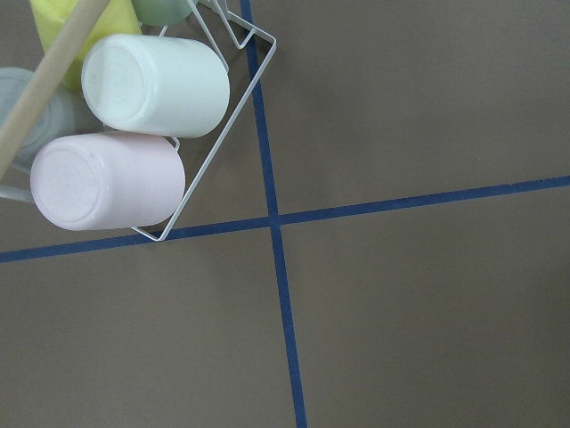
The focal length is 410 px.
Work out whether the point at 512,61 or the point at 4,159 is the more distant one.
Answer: point at 512,61
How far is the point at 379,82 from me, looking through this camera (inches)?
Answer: 16
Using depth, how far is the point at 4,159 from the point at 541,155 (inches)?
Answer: 18
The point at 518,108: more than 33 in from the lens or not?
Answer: Nope
